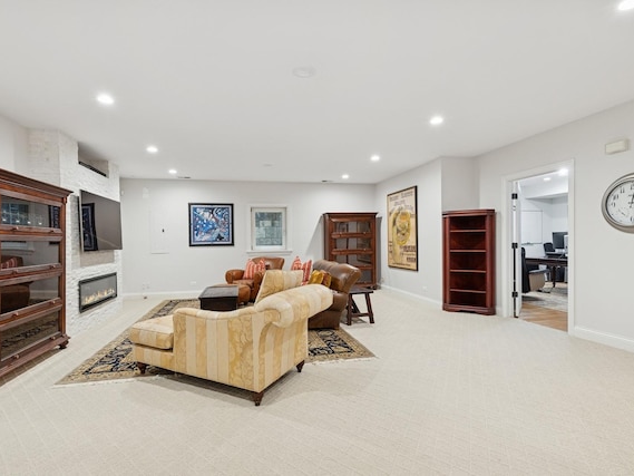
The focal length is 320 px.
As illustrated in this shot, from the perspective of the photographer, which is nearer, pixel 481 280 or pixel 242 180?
pixel 481 280

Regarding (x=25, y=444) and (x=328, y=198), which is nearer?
(x=25, y=444)

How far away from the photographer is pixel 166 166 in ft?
19.9

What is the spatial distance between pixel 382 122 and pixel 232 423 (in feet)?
11.8

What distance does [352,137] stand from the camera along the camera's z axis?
465 centimetres

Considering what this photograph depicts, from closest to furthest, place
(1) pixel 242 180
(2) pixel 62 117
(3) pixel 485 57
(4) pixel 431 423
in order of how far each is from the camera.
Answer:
(4) pixel 431 423, (3) pixel 485 57, (2) pixel 62 117, (1) pixel 242 180

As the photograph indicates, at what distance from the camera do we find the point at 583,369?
316cm

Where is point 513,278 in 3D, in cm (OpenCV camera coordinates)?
(313, 64, 527)

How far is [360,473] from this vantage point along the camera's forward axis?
175cm

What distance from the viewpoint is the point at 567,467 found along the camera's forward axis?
1.83m

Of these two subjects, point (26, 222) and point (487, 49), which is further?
point (26, 222)

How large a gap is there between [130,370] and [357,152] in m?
4.40

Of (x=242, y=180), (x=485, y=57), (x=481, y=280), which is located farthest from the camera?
(x=242, y=180)

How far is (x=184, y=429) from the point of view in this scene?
2112 millimetres

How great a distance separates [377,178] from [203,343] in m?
6.20

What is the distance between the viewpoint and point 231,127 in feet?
13.4

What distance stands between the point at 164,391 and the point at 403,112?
12.3ft

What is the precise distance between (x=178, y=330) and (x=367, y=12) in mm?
2758

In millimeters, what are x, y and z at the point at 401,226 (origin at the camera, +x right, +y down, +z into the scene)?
(1847, -247, 7123)

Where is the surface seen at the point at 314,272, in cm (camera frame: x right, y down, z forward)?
(-4, 53, 487)

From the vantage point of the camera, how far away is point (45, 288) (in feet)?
10.9

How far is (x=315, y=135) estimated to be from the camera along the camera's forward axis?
450 cm

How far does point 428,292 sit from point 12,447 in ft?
19.5
